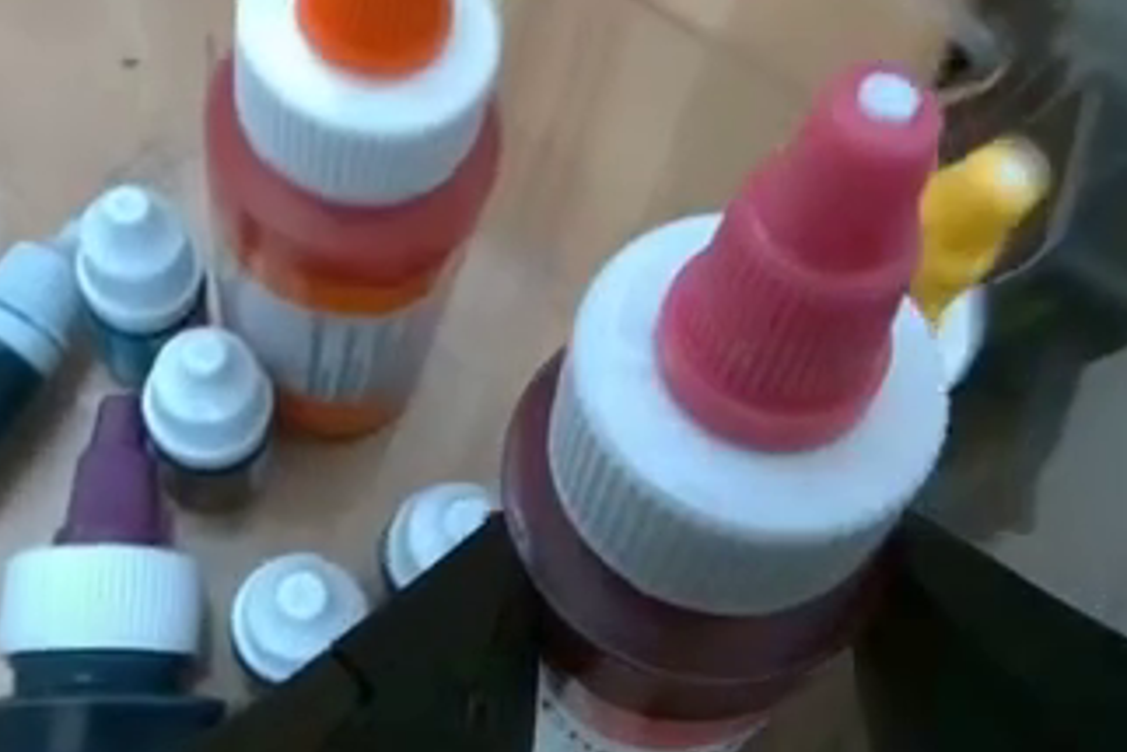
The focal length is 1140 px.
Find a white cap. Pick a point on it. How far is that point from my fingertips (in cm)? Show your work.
Where the fingertips would meet: pixel (662, 563), depth: about 11.0 cm
White cap: pixel (208, 393), depth: about 15.0 cm
Ahead = object depth - fingertip depth = 15.0 - 11.0 = 4.0 cm
Right of the fingertips: about -5.6 cm
Down from the fingertips: about -1.5 cm
Total distance = sqrt(ahead^2 + right^2 + down^2) = sqrt(4.0^2 + (-5.6)^2 + (-1.5)^2) = 7.0 cm
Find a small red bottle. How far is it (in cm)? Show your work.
Location: (736, 407)
Opposite edges: (555, 360), (894, 519)
Size in pixels = sqrt((894 - 555)^2 + (519 - 360)^2) = 374 px
Actual size: about 2.7 cm
Depth = focal length * actual size / size in pixels = 1140 * 2.7 / 374 = 8.2 cm
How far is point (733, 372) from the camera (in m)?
0.08
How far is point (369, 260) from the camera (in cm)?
13.2
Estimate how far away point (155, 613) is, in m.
0.15
